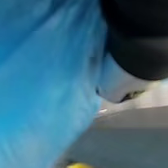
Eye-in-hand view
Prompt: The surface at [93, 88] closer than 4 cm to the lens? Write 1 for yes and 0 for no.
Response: 0

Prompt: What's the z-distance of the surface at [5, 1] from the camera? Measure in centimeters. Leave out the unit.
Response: 8.7

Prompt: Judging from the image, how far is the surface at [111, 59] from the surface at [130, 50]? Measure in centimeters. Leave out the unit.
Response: 1.2

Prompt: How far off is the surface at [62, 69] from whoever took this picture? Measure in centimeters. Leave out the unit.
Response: 9.7

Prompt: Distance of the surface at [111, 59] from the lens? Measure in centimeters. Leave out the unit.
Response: 8.3

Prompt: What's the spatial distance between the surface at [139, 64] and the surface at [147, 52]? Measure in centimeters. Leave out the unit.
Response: 0.8

